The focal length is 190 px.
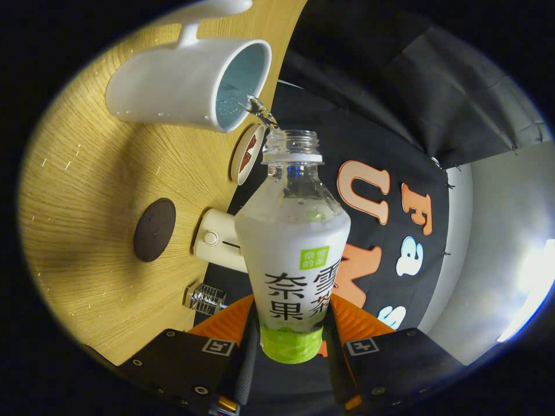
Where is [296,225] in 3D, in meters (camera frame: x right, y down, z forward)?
(0.008, 0.008, 0.075)

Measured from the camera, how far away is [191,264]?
38.5cm

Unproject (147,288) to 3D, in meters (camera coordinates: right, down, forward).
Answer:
(-0.183, 0.122, 0.192)

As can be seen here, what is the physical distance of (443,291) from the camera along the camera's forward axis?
93.5 centimetres

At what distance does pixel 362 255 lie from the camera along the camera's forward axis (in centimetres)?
73.0

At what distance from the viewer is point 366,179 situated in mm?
830

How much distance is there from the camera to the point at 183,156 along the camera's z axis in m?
0.201

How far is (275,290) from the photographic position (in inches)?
3.39

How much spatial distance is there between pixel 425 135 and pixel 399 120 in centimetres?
24.9

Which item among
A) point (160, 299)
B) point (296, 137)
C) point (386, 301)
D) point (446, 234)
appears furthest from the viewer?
point (446, 234)

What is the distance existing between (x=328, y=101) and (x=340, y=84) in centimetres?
15.2

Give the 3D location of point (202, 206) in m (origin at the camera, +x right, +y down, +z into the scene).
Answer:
(-0.146, -0.004, 0.346)

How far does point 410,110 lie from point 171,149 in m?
1.180

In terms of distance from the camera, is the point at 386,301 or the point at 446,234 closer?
the point at 386,301

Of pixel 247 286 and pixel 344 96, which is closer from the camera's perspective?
pixel 247 286

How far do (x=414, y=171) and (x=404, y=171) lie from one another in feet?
0.391

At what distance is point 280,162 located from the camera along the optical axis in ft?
0.279

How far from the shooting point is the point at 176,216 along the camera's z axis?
0.246 metres

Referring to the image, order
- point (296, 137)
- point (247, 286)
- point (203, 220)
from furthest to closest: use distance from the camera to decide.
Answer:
point (247, 286) → point (203, 220) → point (296, 137)

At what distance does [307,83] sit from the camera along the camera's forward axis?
0.772 m

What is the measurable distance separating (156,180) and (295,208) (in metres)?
0.162

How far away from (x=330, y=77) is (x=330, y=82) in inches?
1.31

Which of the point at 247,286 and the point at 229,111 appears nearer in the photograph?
the point at 229,111
